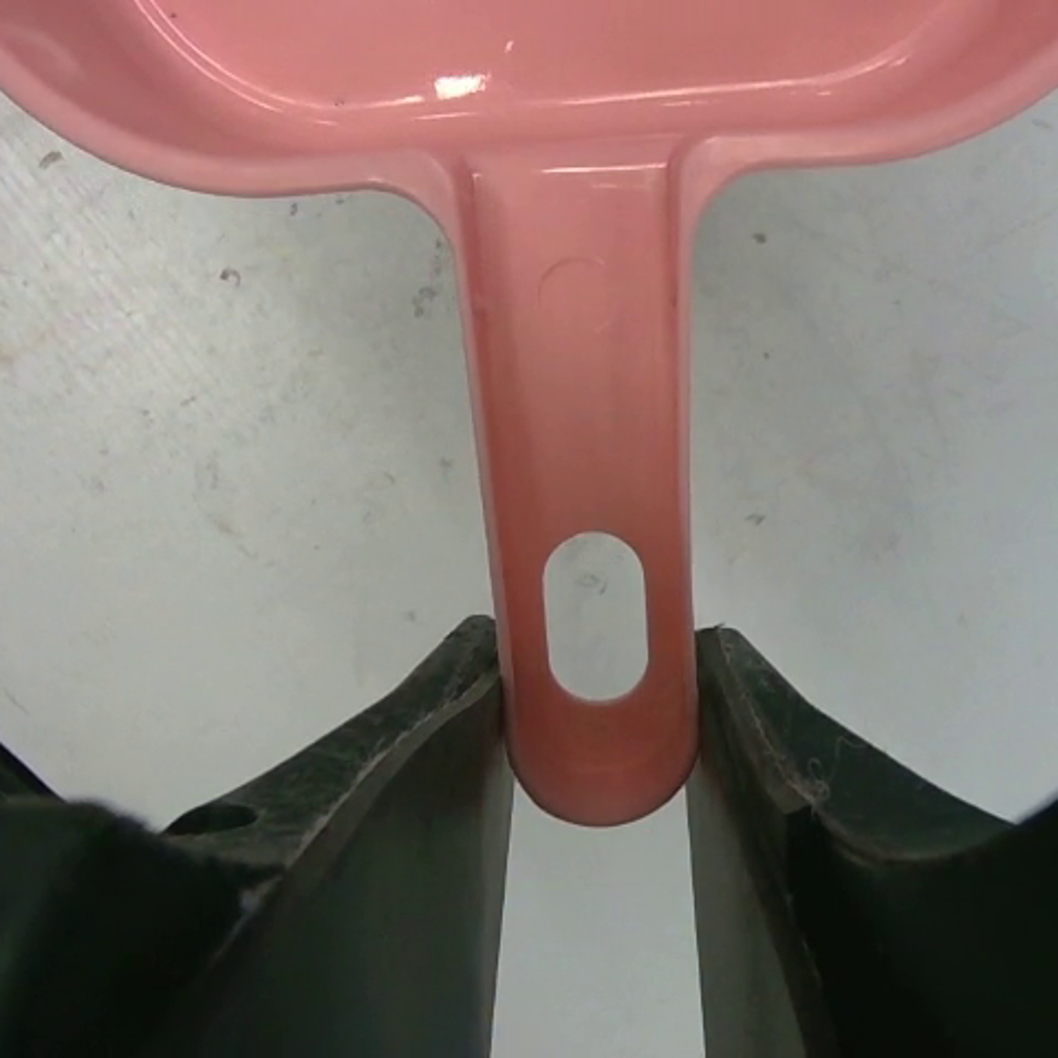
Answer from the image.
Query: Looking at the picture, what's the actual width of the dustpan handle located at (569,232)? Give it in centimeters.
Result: About 2.5 centimeters
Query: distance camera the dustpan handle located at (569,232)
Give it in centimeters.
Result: About 11.3 centimeters
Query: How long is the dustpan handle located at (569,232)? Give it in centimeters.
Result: About 8.6 centimeters
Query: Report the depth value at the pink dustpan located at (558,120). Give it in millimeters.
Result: About 127 millimeters
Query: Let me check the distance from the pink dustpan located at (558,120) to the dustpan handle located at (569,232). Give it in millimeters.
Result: About 24 millimeters
